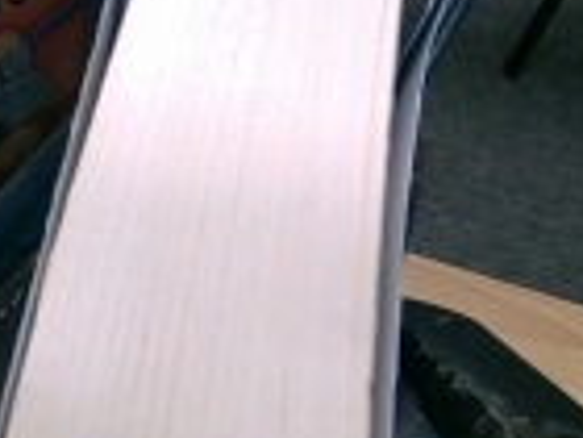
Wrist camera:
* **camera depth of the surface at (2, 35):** 17.5 cm
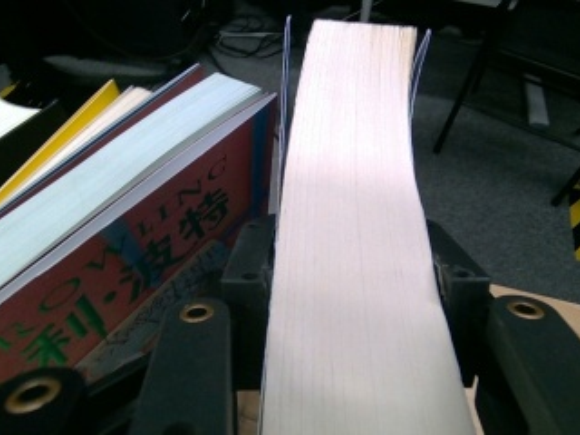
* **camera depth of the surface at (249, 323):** 7.3 cm
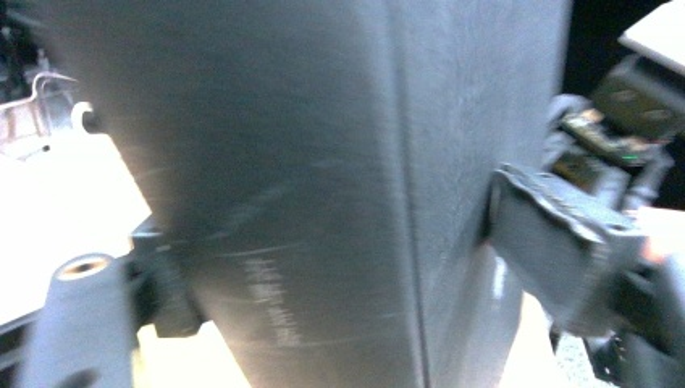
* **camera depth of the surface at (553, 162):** 22.0 cm
